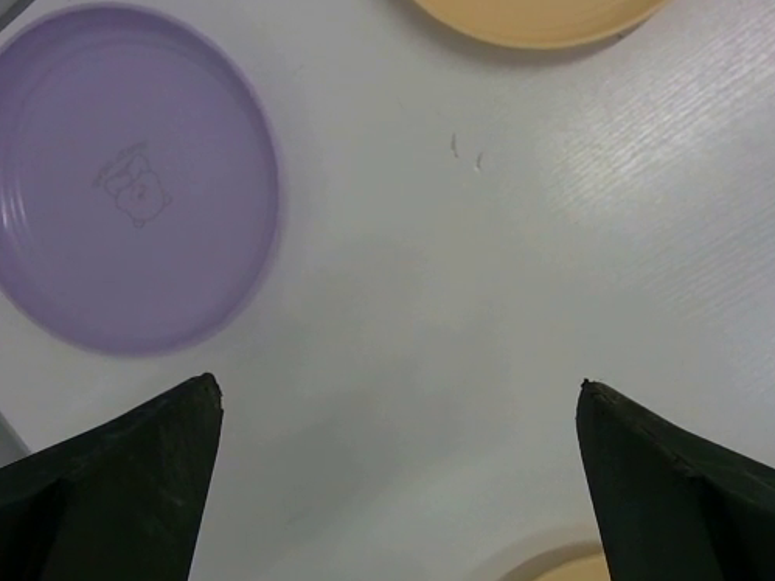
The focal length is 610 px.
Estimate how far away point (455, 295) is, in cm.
36.1
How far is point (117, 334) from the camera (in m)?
0.375
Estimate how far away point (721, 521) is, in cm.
7.8
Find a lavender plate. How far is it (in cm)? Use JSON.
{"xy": [118, 177], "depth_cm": 36.2}
